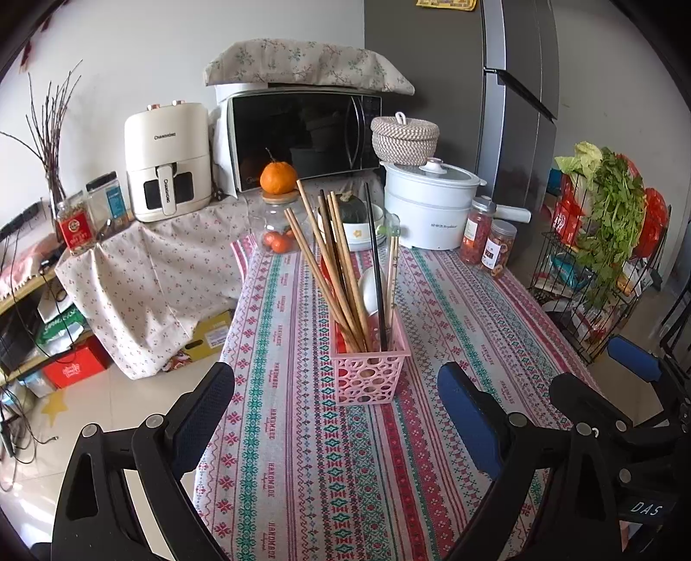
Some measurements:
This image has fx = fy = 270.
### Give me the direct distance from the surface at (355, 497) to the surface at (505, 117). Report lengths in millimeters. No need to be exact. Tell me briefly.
Just about 909 millimetres.

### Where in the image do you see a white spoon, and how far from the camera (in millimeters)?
(370, 287), 290 millimetres

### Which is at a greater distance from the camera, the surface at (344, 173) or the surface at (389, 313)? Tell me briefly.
The surface at (344, 173), by depth.

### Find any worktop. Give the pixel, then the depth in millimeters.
(298, 453), 249 millimetres

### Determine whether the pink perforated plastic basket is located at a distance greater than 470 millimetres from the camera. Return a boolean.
false

